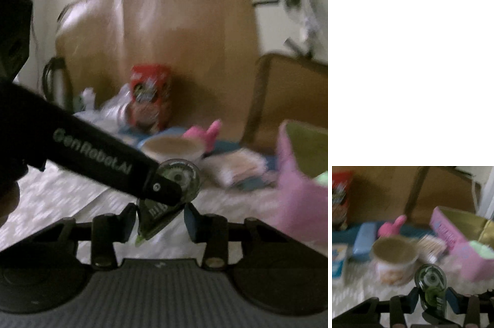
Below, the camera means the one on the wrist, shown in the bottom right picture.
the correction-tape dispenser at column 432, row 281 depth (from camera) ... 13.6 cm
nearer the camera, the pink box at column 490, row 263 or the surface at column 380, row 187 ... the pink box at column 490, row 263
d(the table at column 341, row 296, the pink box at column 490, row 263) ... 27.7 cm
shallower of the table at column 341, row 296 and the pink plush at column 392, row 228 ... the table
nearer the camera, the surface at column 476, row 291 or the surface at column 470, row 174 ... the surface at column 476, row 291
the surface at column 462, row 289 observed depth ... 21.3 cm
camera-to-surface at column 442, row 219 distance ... 33.9 cm
